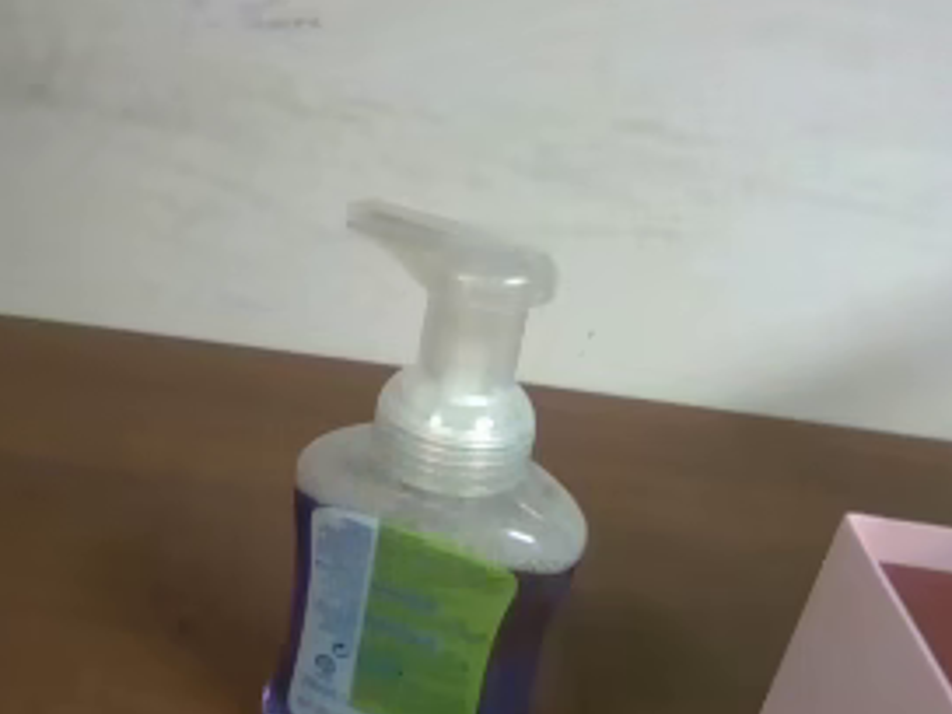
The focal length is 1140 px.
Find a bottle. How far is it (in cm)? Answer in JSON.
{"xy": [435, 523], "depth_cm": 29.2}
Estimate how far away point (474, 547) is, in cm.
29.0
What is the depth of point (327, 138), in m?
0.573
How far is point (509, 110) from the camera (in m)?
0.564
